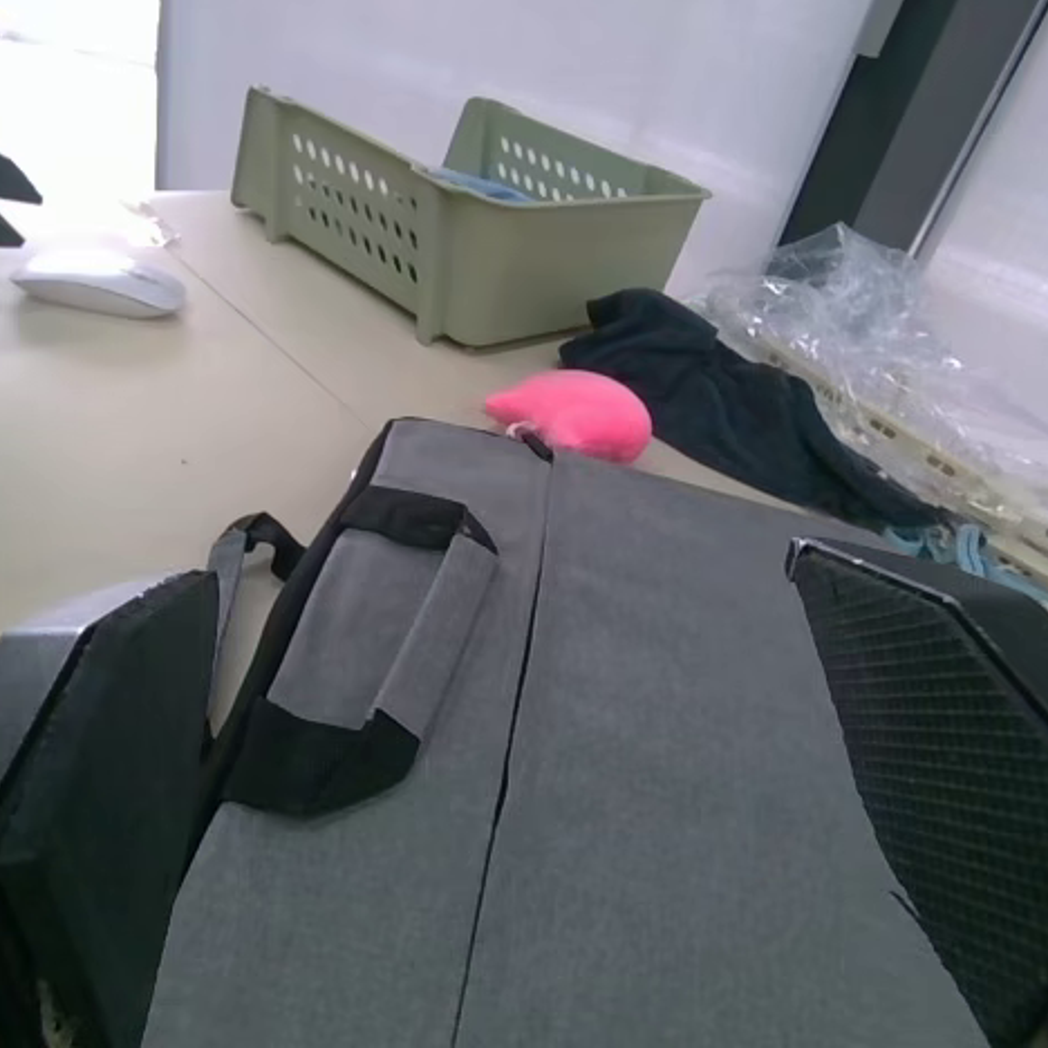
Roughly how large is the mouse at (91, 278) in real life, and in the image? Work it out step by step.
Physical size ~ 10.2 cm
Opposite edges: (23, 265), (183, 297)
Size in the image = sqrt((183 - 23)**2 + (297 - 265)**2) = 163 px
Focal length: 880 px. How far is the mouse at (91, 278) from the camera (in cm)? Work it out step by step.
Depth = focal length * physical size / size in the image = 880 * 10.2 / 163 = 55.1 cm
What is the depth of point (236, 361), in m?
0.559
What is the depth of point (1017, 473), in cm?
55.1
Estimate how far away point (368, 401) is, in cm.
54.9
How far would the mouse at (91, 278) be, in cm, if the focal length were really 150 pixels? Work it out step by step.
Depth = focal length * physical size / size in the image = 150 * 10.2 / 163 = 9.4 cm
